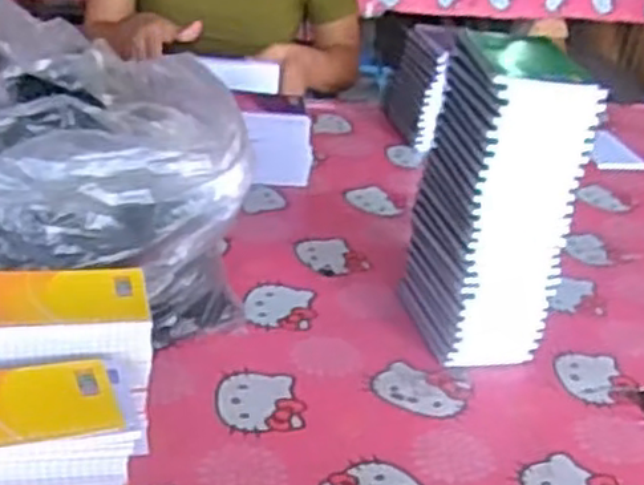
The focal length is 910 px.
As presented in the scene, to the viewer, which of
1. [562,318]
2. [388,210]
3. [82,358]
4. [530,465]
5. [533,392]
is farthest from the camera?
[388,210]

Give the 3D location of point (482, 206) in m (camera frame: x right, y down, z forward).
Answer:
(0.133, -0.029, 0.756)

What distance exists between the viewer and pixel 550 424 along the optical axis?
2.558 ft

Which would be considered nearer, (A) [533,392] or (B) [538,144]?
(B) [538,144]

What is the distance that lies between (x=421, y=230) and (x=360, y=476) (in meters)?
0.27

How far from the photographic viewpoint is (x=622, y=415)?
2.607ft

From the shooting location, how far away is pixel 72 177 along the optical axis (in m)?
0.68

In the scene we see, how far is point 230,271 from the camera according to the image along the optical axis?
0.94 meters

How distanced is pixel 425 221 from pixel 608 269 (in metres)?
0.32

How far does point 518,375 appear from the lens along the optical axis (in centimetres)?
83.6

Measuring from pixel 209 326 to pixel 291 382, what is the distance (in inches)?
3.80

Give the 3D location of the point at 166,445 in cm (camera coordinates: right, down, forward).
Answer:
(-12.0, 15.7, 68.9)

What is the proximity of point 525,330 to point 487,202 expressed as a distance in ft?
0.47

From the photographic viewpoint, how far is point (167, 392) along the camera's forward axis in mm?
747

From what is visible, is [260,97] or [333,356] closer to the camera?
[333,356]

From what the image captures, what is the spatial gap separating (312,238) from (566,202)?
34.7cm

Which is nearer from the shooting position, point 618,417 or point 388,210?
point 618,417

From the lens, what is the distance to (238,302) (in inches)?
34.77

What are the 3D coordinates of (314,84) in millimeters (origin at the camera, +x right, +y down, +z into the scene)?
(-13, -247, 1434)

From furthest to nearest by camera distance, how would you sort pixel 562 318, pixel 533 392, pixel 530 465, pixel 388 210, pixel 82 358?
1. pixel 388 210
2. pixel 562 318
3. pixel 533 392
4. pixel 530 465
5. pixel 82 358

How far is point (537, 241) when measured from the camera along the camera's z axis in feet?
2.56

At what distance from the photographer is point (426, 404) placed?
2.564 feet

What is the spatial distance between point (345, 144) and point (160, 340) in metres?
0.56
